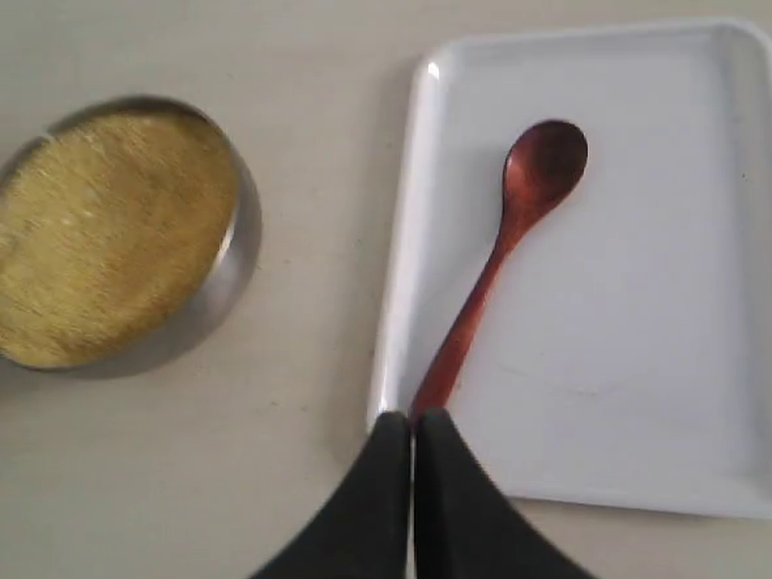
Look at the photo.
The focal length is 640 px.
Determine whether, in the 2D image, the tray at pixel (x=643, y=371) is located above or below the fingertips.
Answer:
above
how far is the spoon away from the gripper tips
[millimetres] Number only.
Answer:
256
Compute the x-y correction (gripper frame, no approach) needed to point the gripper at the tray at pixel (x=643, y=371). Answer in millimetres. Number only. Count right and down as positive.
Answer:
107, 69
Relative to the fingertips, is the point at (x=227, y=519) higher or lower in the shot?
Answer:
lower
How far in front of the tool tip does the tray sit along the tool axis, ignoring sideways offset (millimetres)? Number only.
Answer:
164
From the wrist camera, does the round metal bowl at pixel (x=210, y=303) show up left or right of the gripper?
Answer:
left
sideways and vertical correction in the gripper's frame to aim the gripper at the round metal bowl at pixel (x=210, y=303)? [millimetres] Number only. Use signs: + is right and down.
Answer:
-91, 38
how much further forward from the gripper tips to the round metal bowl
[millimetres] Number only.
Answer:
173
